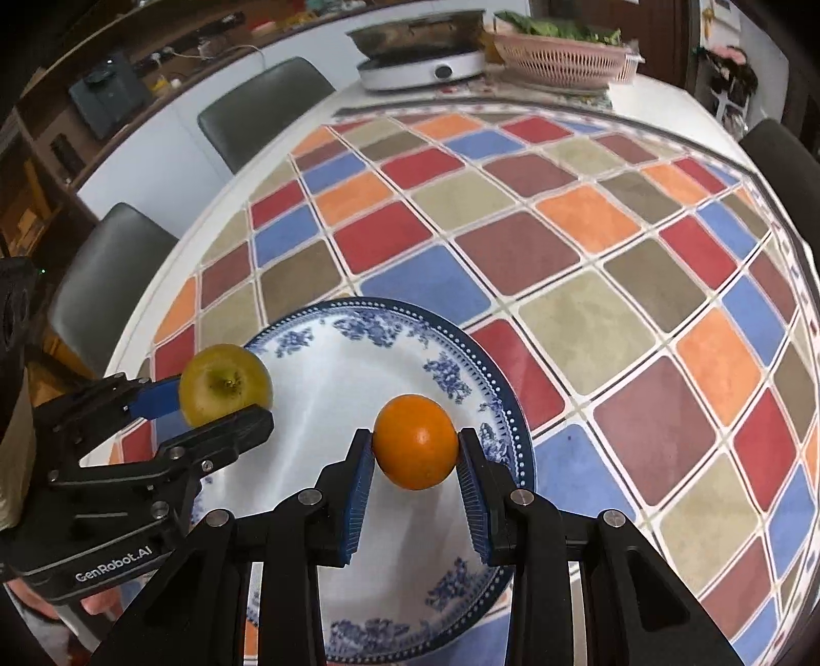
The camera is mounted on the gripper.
(1) If the picture were reflected across its vertical centre line, is the apple then to the left or right of the orange at (414, 433)?
Solution: right
(2) Counting objects from the left edge of the photo, would the orange at (414, 433) be counted before the apple?
Solution: no
